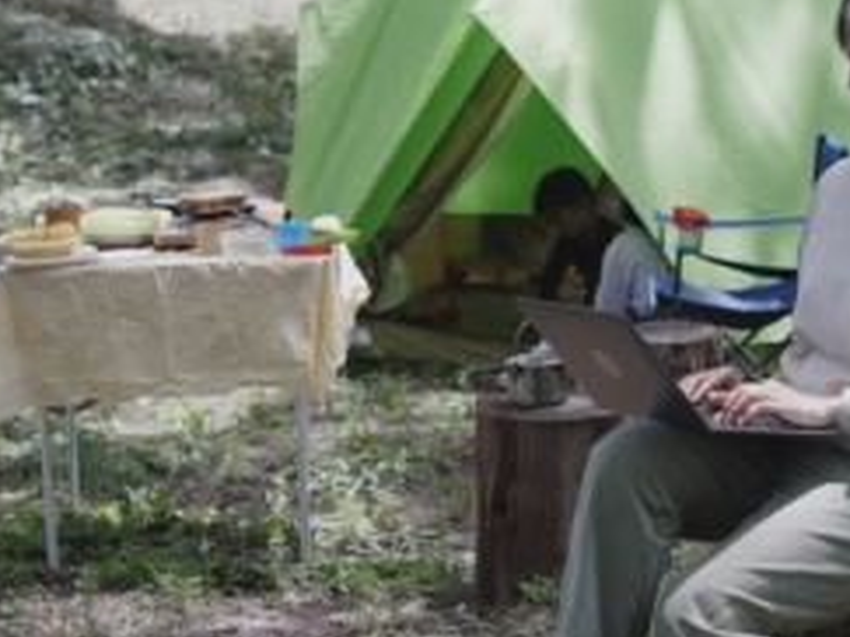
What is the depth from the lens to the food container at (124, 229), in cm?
575.8
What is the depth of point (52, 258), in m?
5.500
